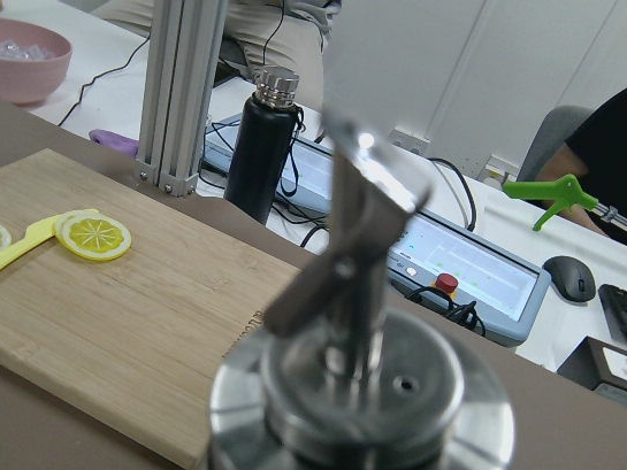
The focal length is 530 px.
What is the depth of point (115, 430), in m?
0.361
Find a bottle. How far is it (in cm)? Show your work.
Position in the image: (269, 117)
Edge pixels: (239, 135), (288, 150)
Size in the image = √((288 - 239)² + (150 - 135)²) = 51 px
Actual size ≈ 6.7 cm
Depth = focal length · actual size / size in the image = 530 · 6.7 / 51 = 69.6 cm
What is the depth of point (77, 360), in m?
0.377
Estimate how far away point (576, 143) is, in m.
1.328
